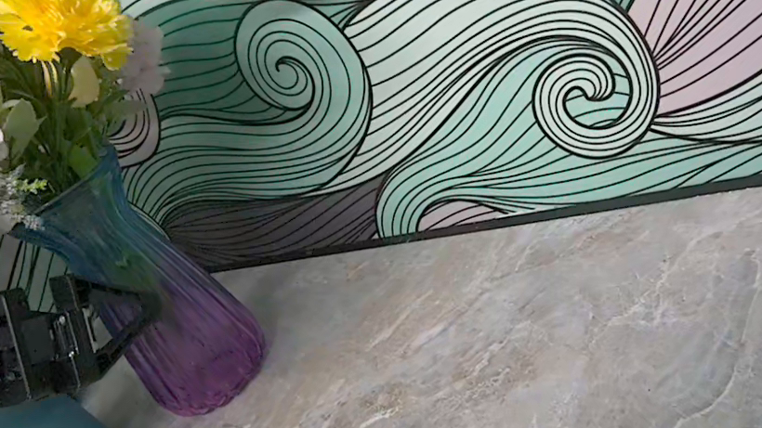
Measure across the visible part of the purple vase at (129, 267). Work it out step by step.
True size ≈ 22.2 cm
Edge pixels: (66, 191), (235, 395)
Apparent size = √((235 − 66)² + (395 − 191)²) = 265 px
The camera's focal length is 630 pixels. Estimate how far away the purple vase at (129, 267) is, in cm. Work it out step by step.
Distance from the camera = focal length × true size ÷ apparent size = 630 × 22.2 ÷ 265 = 52.8 cm
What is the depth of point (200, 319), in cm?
55.7
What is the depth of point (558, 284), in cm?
52.4
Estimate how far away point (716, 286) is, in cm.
45.6
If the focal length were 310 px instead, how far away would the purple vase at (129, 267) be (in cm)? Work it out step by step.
Distance from the camera = focal length × true size ÷ apparent size = 310 × 22.2 ÷ 265 = 26.0 cm
